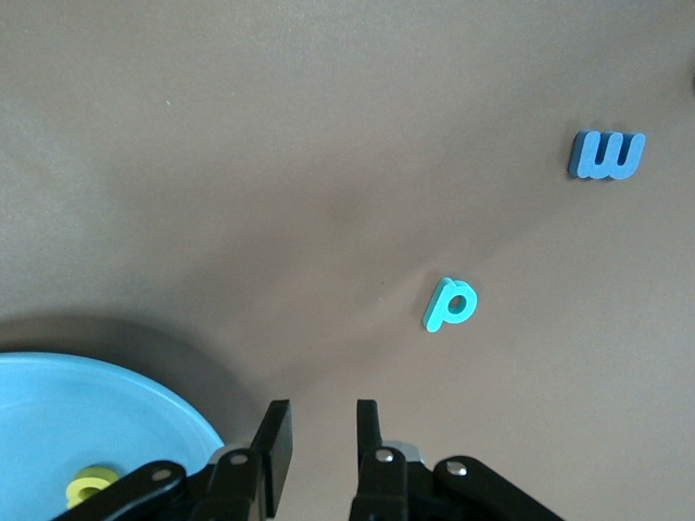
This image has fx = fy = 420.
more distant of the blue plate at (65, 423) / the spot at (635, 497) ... the spot at (635, 497)
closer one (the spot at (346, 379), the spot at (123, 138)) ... the spot at (123, 138)
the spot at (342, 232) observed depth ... 21.5 centimetres
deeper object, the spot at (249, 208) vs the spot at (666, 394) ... the spot at (666, 394)
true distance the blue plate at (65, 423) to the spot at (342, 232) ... 17.9 centimetres
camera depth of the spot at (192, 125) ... 18.4 centimetres
